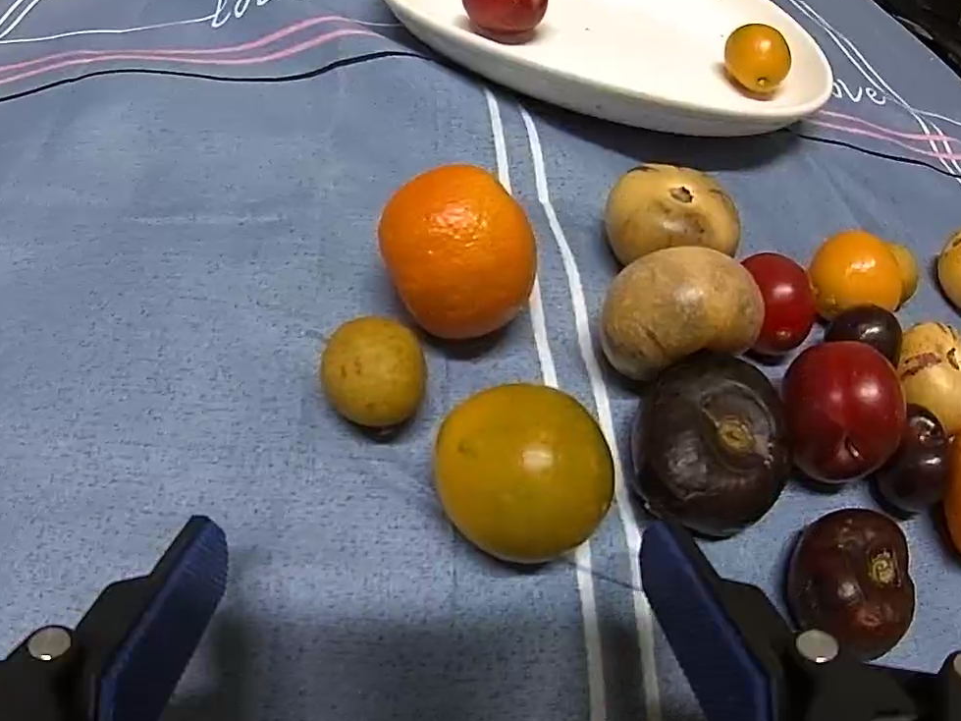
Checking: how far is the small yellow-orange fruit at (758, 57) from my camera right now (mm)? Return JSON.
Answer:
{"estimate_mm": 243}
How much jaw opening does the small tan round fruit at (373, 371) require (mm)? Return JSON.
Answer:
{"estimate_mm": 25}
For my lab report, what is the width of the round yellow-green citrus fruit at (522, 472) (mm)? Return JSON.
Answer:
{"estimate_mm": 36}
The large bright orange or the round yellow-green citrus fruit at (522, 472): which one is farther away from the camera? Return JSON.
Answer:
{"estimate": "large bright orange"}
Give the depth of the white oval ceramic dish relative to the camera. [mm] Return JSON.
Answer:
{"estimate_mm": 271}
